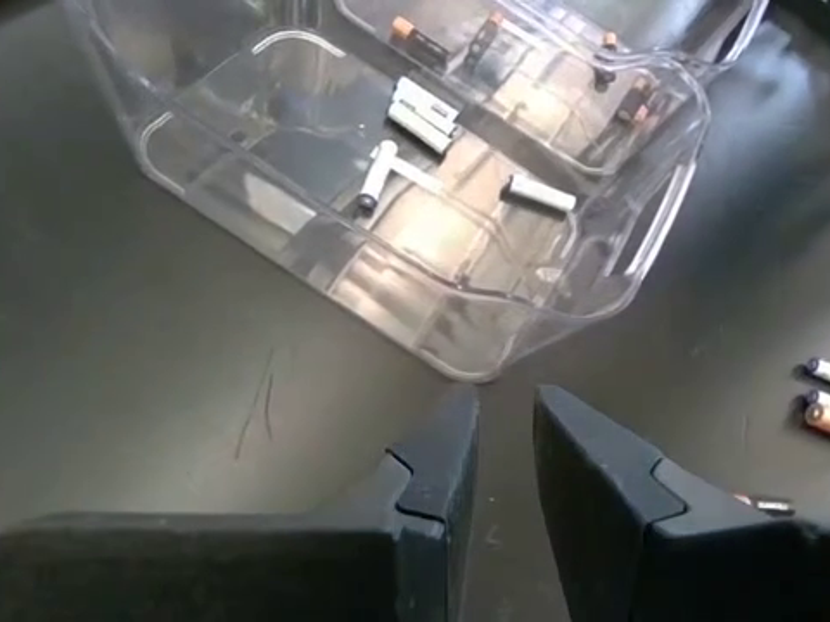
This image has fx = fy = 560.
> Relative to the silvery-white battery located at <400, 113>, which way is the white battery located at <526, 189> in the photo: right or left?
right
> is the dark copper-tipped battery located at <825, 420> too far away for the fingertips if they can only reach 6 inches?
yep
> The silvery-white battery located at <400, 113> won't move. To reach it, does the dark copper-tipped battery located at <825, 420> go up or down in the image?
up
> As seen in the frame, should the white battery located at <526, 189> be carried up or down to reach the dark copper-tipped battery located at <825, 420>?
down
